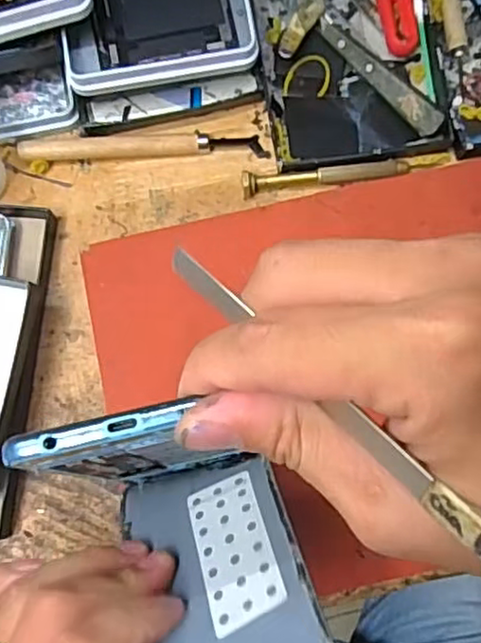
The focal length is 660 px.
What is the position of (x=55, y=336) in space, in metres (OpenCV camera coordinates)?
(-0.100, 0.008, 0.359)

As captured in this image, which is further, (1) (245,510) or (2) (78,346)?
(2) (78,346)

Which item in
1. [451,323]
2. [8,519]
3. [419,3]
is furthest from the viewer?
[419,3]

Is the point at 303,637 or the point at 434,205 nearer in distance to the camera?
the point at 303,637

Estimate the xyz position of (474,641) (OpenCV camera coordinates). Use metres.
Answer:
(0.155, 0.211, 0.427)

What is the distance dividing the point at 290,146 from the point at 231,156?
0.113ft

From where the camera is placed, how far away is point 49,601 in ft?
0.74

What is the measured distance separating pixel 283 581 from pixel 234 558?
2.5 cm

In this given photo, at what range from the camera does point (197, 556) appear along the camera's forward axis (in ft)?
0.85

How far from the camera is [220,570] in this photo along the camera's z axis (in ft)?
0.81

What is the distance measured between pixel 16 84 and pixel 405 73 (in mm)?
218

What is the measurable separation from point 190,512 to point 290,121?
217 mm

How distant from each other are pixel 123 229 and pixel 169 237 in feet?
0.09

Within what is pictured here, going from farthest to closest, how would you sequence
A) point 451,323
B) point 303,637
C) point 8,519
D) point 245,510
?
point 8,519, point 245,510, point 303,637, point 451,323

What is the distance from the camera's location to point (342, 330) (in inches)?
5.90

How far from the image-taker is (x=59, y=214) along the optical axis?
0.37m

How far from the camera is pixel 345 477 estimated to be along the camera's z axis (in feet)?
0.55

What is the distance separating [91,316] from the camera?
356mm

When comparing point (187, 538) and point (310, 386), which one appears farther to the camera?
point (187, 538)

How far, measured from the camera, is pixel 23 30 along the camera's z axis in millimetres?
325

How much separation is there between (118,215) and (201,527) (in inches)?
7.25

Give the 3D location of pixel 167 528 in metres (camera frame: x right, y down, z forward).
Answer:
(-0.031, 0.088, 0.279)

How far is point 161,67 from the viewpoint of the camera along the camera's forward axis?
352 mm
